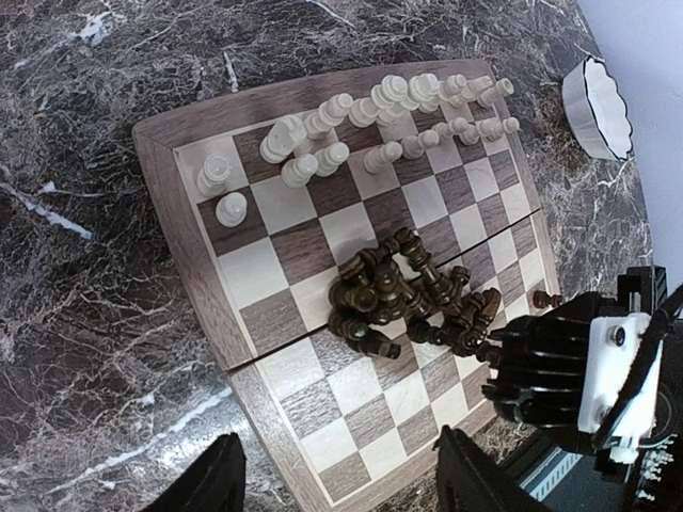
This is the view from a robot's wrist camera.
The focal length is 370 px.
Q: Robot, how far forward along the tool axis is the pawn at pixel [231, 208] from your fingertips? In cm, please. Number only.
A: 9.7
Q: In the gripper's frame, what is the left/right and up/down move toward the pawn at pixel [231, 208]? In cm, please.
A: 5.0 left / 4.1 up
